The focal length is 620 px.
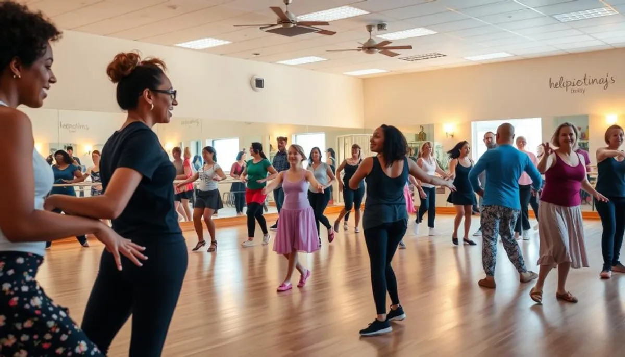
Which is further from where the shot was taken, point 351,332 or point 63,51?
point 63,51

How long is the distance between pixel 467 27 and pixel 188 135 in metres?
5.55

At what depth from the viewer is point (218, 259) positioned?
25.4ft

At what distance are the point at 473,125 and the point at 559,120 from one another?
81.0 inches

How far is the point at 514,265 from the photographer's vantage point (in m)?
6.03

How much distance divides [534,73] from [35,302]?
45.3 ft

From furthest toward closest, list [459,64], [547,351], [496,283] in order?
[459,64] → [496,283] → [547,351]

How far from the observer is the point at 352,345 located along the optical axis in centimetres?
393

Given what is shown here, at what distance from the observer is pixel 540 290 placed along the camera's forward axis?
16.2 feet

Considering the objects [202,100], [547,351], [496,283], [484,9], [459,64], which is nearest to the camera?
[547,351]

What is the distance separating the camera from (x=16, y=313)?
54.5 inches

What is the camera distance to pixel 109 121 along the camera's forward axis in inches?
415

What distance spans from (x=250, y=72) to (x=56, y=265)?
6.90m

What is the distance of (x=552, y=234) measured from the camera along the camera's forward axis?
4.87 meters

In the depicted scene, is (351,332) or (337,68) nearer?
(351,332)

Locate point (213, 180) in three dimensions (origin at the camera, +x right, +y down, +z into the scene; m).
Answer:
(-1.42, 0.03, 8.87)

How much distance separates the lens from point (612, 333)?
13.2 ft

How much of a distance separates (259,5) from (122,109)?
7100 mm

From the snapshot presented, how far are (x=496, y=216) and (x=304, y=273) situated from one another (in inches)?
73.8

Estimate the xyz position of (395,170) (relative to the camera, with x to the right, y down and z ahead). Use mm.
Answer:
(578, -56, 4305)

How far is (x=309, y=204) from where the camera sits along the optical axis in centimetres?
603

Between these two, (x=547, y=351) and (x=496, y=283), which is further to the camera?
(x=496, y=283)

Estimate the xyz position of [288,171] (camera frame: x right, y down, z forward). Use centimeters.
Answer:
(-25, -7, 628)
